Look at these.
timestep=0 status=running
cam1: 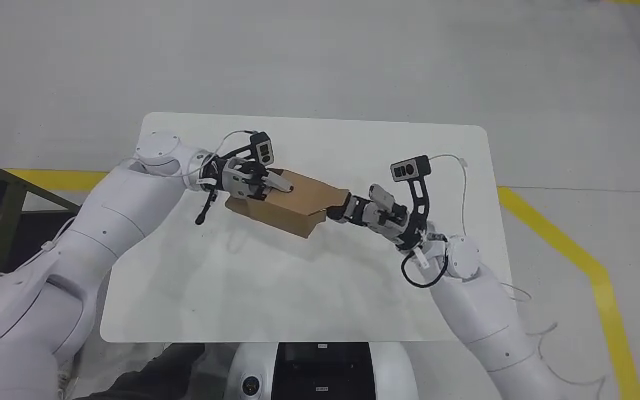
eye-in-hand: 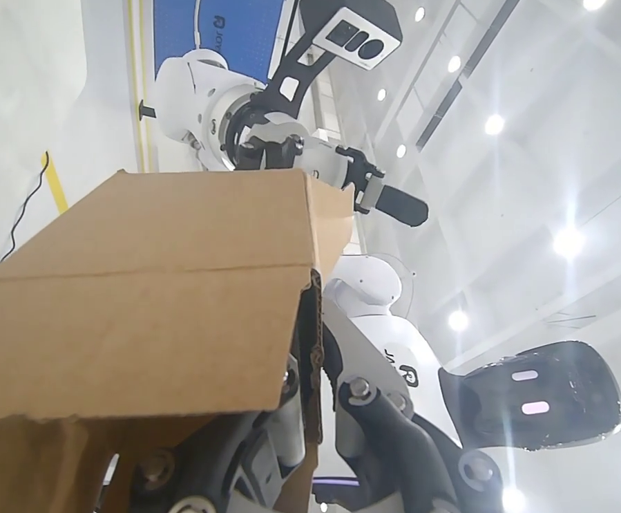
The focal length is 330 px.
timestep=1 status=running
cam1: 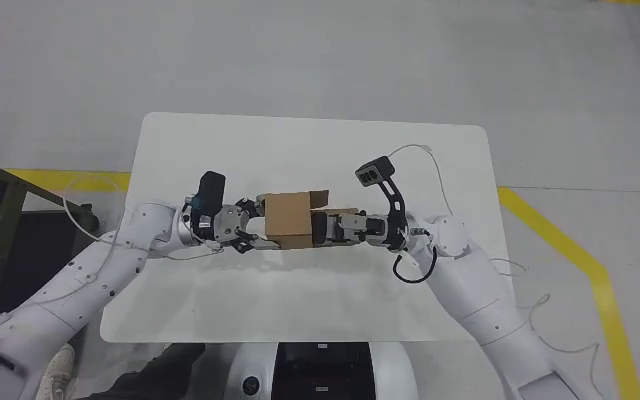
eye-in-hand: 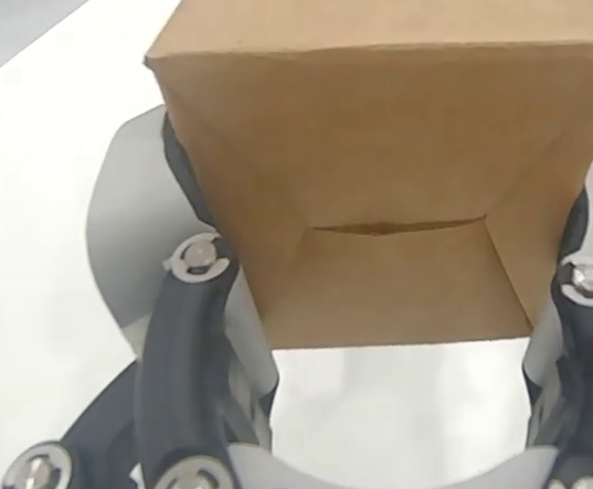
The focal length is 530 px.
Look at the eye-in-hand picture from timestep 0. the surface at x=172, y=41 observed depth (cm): 281
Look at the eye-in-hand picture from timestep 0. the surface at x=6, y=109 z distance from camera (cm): 36
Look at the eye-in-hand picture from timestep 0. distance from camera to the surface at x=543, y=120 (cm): 395
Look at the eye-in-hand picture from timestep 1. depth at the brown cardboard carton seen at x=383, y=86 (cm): 9
